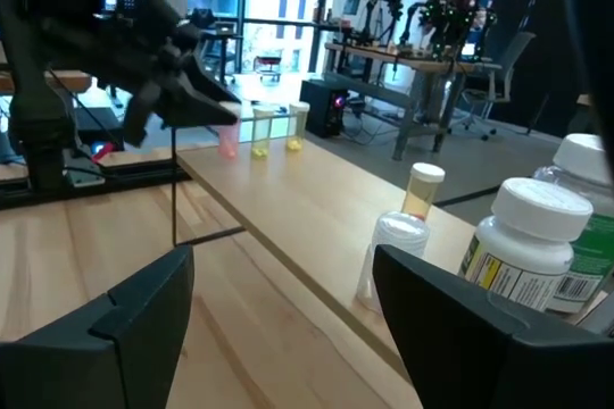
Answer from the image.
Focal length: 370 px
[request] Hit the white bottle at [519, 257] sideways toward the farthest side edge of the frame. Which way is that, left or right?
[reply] Left
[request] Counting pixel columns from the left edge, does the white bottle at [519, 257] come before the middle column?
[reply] No
